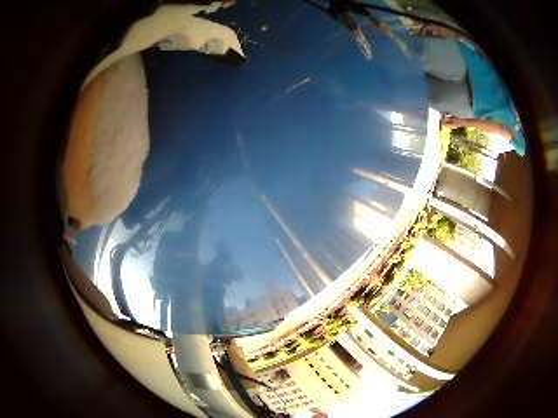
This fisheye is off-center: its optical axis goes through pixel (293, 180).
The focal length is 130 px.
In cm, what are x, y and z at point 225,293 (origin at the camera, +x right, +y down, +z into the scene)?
(-6.7, 10.4, 10.7)

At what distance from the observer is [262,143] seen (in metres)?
0.077

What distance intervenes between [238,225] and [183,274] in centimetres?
7.0

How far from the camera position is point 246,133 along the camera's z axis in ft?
0.231

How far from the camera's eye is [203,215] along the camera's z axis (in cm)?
7.4

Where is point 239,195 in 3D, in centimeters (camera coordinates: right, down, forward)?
(-3.2, 0.1, 8.2)

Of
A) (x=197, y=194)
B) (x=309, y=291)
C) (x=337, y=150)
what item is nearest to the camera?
(x=197, y=194)

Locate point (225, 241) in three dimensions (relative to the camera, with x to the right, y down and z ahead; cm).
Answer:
(-4.7, 3.5, 8.8)

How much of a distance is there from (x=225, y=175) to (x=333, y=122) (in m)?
0.090

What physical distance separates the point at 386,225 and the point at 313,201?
0.807 feet

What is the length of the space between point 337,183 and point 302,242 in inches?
2.69

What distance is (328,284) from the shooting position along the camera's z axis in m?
0.220

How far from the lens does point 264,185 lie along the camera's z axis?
87 millimetres

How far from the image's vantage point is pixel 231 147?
69 mm

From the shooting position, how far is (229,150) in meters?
0.069

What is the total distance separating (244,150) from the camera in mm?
73

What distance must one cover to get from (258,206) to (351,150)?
98 mm

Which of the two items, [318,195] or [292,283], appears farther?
[292,283]

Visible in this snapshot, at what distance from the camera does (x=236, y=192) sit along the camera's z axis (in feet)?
0.261

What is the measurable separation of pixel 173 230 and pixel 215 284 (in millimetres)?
69

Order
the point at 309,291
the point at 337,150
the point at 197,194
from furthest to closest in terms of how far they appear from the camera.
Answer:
1. the point at 309,291
2. the point at 337,150
3. the point at 197,194

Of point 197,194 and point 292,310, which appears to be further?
point 292,310

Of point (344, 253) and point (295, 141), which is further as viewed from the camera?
point (344, 253)
